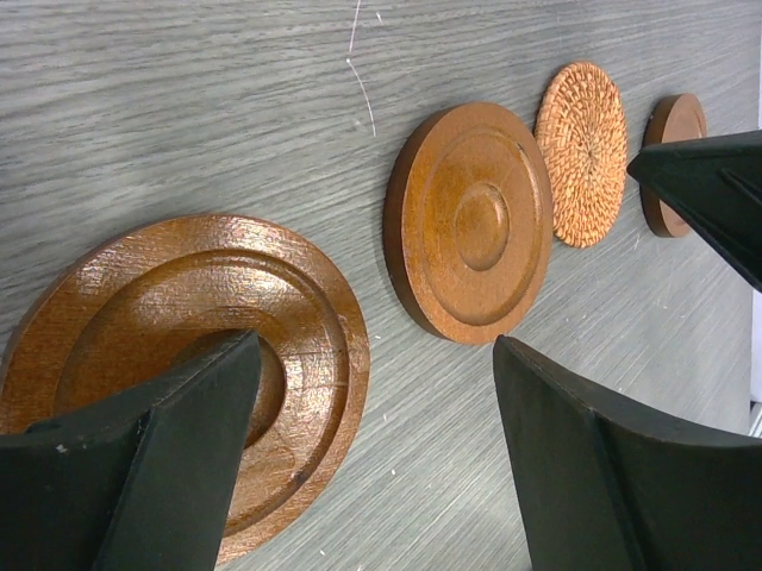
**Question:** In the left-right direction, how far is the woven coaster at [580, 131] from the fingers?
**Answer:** Right: 11.5 cm.

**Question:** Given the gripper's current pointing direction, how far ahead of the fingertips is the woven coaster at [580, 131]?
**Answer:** ~15.6 cm.

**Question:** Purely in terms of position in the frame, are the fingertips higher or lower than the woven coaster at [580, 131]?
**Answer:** Lower.

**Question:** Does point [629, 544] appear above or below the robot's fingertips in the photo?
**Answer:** Below.

